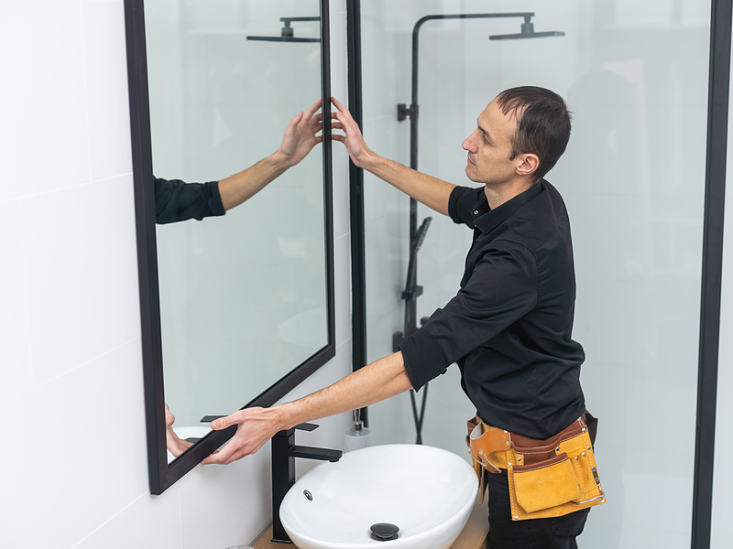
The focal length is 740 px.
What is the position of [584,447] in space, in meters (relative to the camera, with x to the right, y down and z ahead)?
(0.47, 0.38, 1.60)

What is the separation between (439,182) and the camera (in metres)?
1.96

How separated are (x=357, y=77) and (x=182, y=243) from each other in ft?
3.38

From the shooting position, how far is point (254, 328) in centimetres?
159

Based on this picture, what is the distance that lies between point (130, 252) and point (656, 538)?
170 cm

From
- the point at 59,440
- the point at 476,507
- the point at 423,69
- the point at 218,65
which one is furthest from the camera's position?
the point at 423,69

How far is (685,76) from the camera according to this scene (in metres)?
1.85

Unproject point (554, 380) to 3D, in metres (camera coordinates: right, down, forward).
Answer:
(0.41, 0.23, 1.59)

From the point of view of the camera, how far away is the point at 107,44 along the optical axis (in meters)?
1.07

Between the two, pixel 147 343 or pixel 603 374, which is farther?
pixel 603 374

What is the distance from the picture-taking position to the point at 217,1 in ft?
4.47

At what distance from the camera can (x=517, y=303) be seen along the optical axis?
145cm

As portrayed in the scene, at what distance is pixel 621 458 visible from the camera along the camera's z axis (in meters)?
2.08

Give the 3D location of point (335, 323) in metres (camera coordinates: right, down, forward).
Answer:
(-0.09, 0.14, 2.10)

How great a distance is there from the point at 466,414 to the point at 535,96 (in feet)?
3.46

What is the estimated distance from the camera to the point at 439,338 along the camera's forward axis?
1.43 meters

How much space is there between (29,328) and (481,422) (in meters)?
1.02

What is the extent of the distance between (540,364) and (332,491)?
1.81ft

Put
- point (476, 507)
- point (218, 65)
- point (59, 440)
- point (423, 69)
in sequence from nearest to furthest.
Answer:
point (59, 440) → point (218, 65) → point (476, 507) → point (423, 69)

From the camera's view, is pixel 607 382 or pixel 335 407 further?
pixel 607 382

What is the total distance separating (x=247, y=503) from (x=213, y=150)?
776 millimetres

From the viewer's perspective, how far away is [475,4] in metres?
1.98

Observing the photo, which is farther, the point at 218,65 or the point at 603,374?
the point at 603,374
